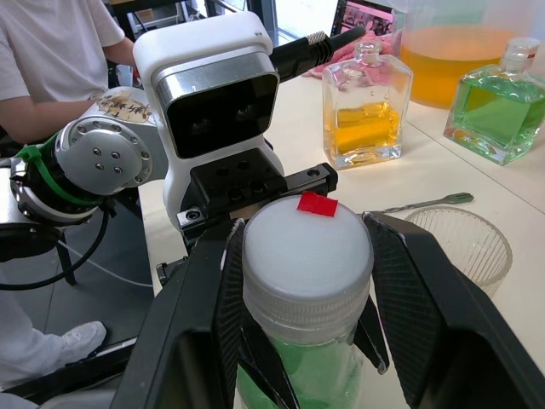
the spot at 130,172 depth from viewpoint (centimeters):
23
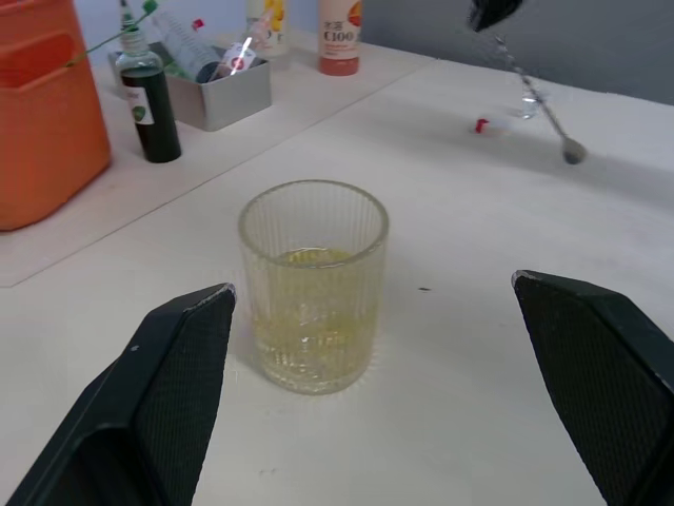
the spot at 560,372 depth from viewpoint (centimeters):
8
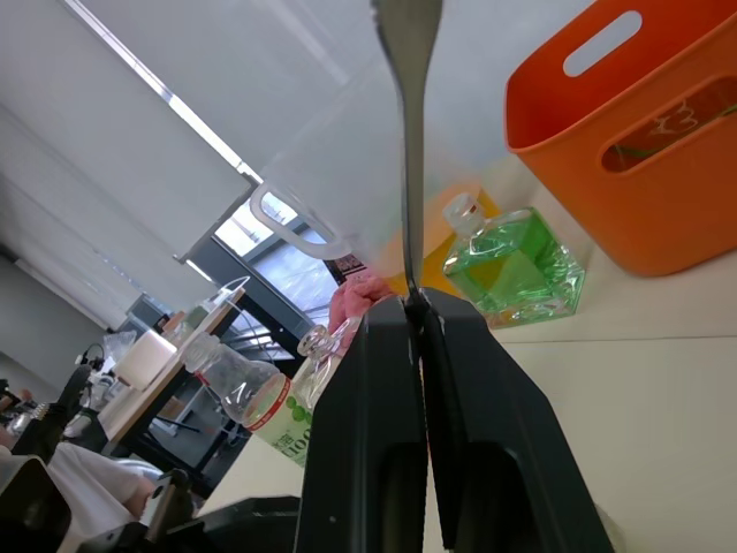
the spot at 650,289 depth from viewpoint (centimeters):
34
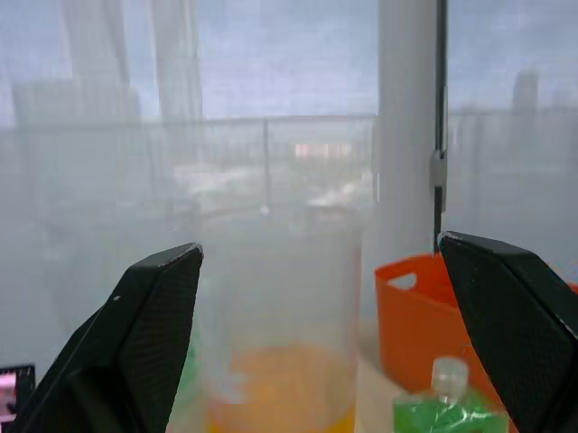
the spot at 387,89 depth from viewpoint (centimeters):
72
